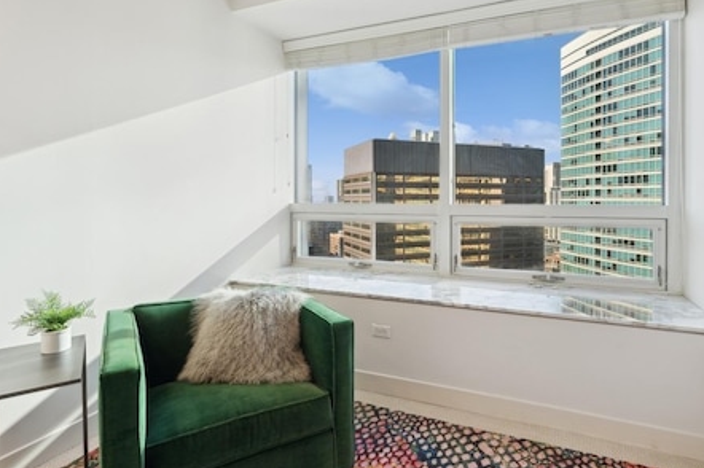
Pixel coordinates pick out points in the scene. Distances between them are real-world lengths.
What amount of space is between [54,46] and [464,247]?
2.60 metres

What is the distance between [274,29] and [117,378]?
2.69 metres

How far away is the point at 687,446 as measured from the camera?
184cm

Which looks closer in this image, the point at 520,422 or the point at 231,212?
the point at 520,422

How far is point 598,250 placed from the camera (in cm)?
255

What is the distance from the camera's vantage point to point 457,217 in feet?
9.69

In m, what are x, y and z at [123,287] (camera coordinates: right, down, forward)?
(-1.21, 0.27, 2.30)

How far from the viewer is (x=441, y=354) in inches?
93.2

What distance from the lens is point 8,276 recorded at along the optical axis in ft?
6.06

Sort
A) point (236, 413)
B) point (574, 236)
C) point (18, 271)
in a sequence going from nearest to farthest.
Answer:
point (236, 413)
point (18, 271)
point (574, 236)

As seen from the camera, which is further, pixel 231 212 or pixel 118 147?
pixel 231 212

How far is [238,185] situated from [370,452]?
1924 millimetres

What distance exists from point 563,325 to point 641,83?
1599 mm

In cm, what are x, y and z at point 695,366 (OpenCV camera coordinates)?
(155, 59, 180)

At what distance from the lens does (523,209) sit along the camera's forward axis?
2741 millimetres

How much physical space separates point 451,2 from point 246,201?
1.99m

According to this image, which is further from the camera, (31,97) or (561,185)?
(561,185)

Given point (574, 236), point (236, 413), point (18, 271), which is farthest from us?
point (574, 236)

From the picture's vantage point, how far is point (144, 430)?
4.71 ft

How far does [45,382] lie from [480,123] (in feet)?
8.87

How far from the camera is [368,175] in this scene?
3.26m

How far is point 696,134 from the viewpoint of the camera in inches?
79.2

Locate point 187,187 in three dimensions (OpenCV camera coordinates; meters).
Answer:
(-1.01, -0.30, 2.61)
